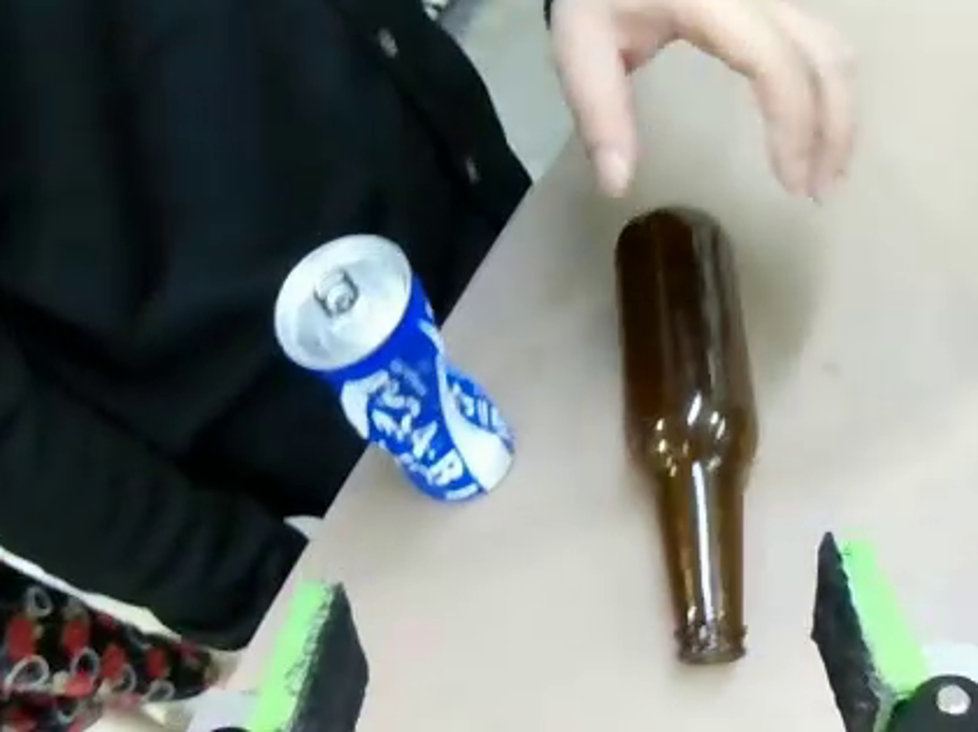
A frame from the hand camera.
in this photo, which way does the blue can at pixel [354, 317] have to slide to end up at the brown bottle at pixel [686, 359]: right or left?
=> right
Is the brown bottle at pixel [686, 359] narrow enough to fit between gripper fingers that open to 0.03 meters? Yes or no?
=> no
